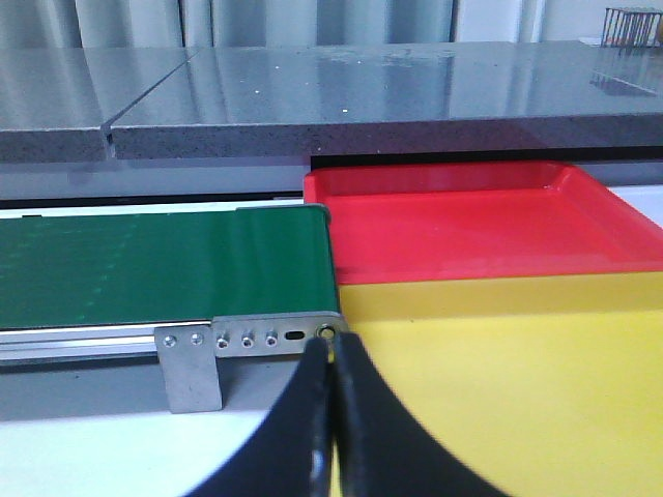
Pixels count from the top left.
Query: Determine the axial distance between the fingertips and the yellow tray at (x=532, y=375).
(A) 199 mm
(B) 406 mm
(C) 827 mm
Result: A
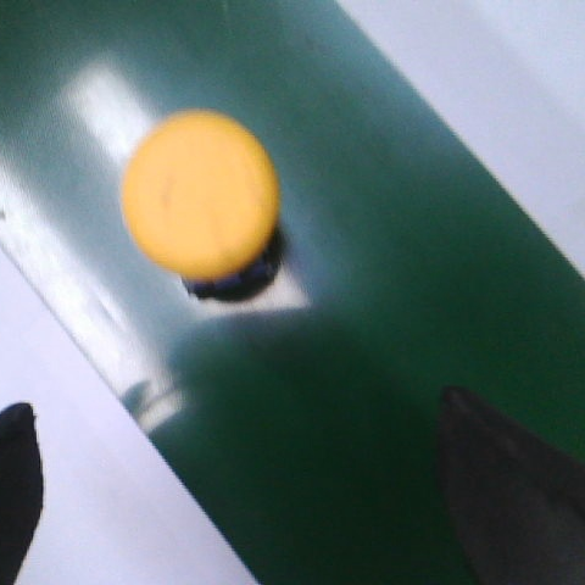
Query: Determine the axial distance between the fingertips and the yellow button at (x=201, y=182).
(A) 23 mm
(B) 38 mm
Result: B
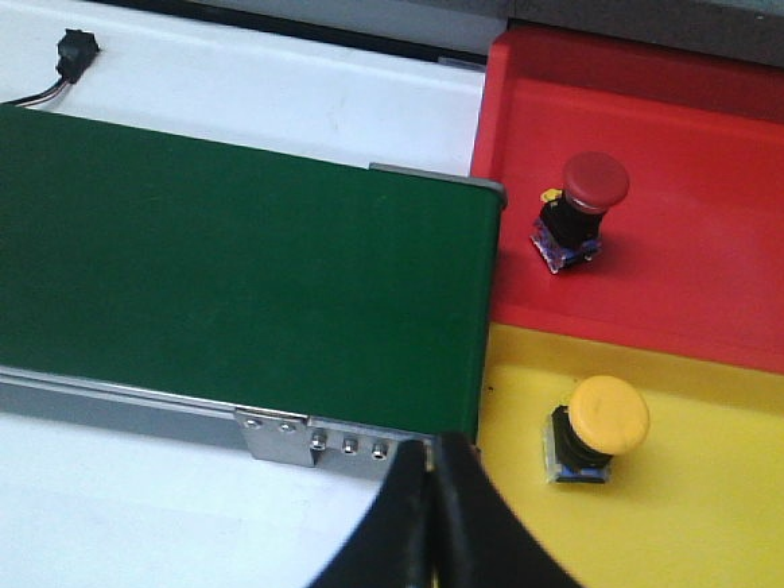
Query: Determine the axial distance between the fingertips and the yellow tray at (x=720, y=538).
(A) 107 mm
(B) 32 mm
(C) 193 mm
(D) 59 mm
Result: C
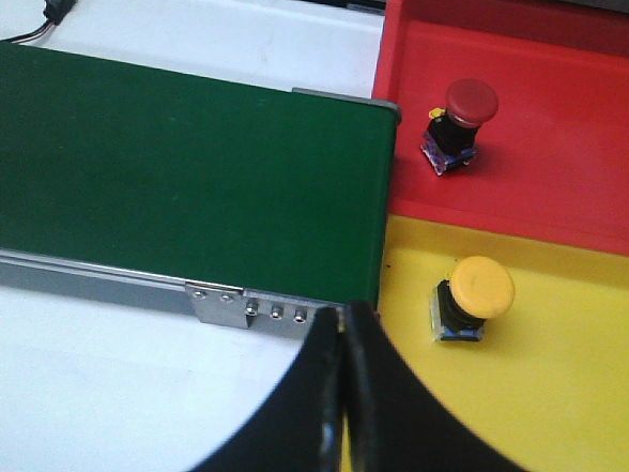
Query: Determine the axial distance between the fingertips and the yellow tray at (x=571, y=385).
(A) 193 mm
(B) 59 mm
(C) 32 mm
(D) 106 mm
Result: A
